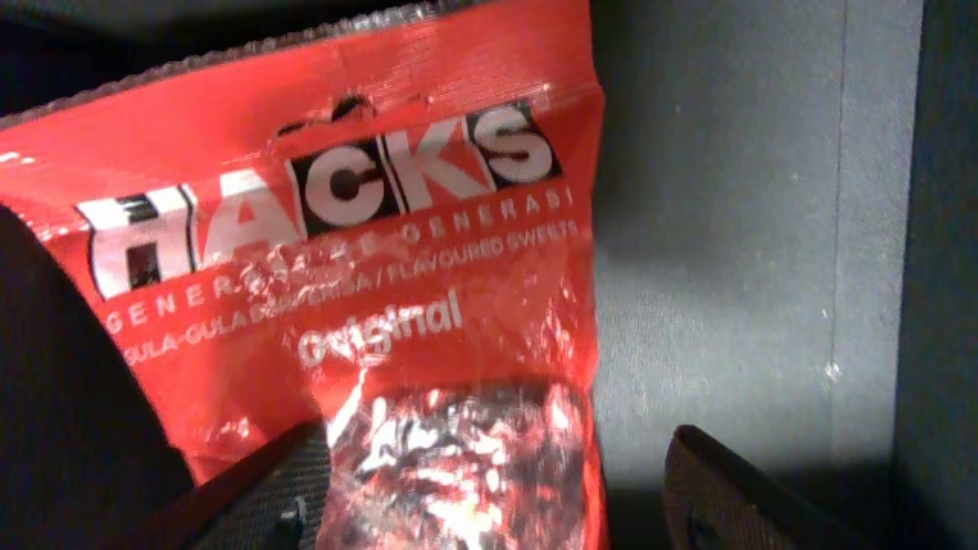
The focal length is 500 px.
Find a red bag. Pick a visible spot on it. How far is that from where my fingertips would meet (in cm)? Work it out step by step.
Where the fingertips would meet: pixel (488, 451), depth ≈ 9.5 cm
Red bag: pixel (303, 205), depth ≈ 9.6 cm
Ahead = object depth - fingertip depth = 9.6 - 9.5 = 0.1 cm
Right of the fingertips ≈ -3.6 cm
Down from the fingertips ≈ -4.7 cm
Straight-line distance = √(ahead² + right² + down²) = √(0.1² + (-3.6)² + (-4.7)²) = 5.9 cm
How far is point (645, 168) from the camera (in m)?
0.13
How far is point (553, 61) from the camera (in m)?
0.10
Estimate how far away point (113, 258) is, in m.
0.09
